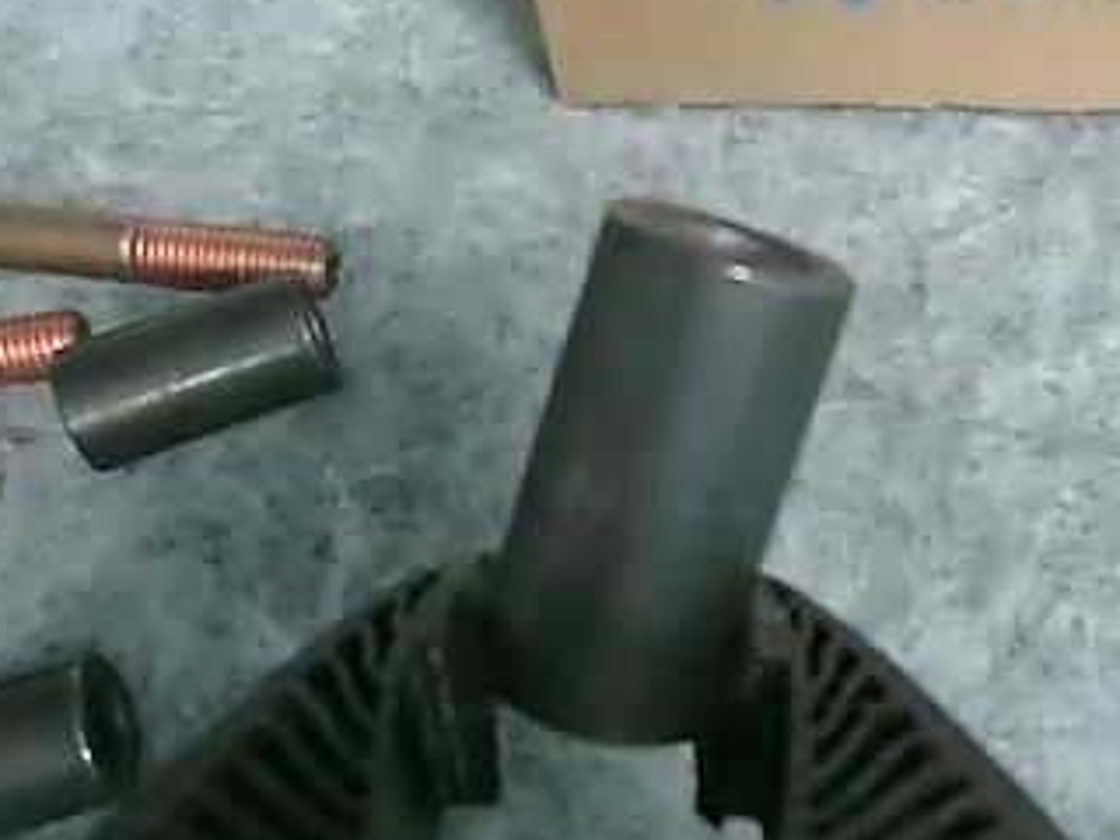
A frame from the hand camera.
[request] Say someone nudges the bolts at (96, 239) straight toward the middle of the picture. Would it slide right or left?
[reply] right
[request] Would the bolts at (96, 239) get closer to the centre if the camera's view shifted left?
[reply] yes
